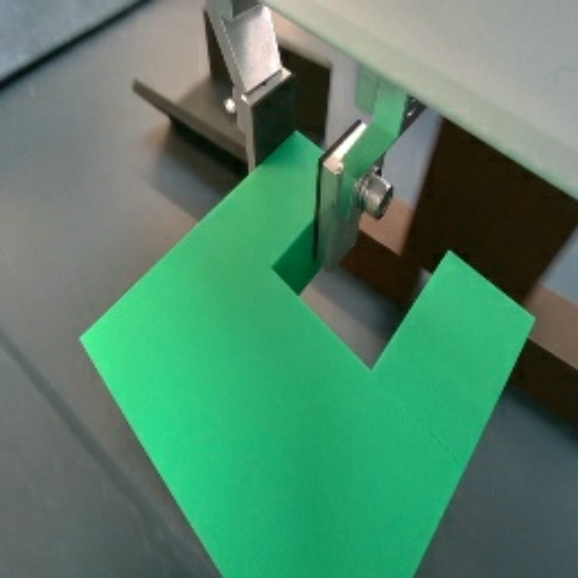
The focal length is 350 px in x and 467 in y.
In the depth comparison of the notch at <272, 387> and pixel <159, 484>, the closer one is the notch at <272, 387>.
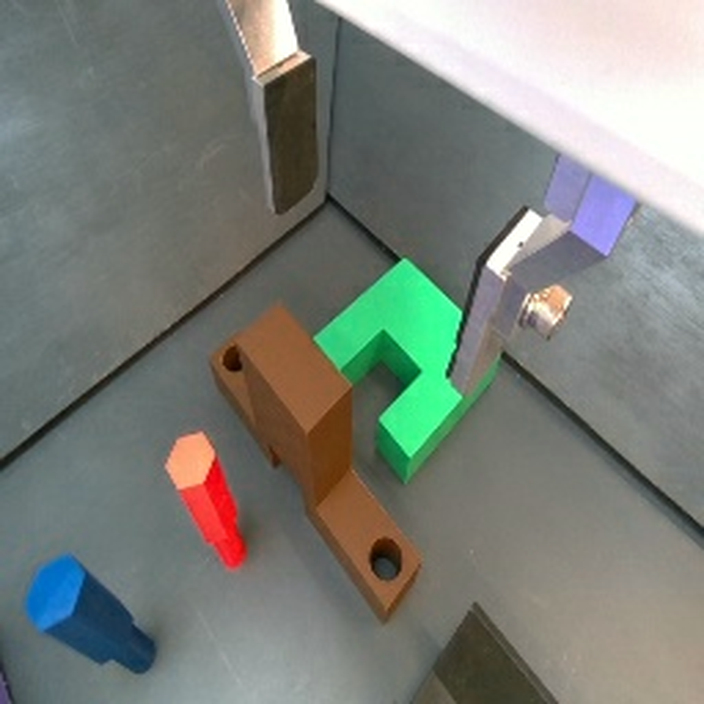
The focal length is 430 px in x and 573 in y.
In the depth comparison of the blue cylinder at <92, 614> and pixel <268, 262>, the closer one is the blue cylinder at <92, 614>.
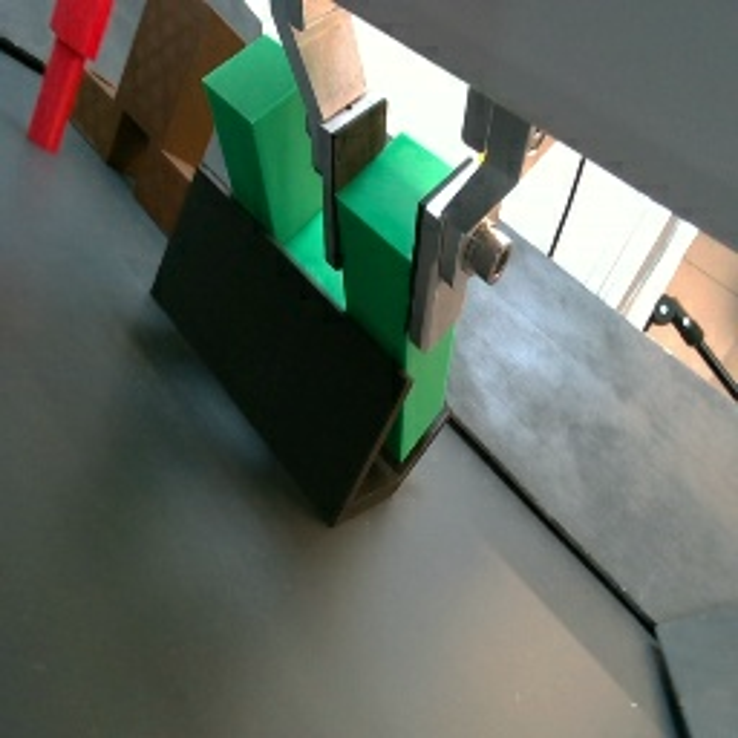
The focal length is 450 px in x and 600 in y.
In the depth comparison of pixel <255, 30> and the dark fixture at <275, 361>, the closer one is the dark fixture at <275, 361>.
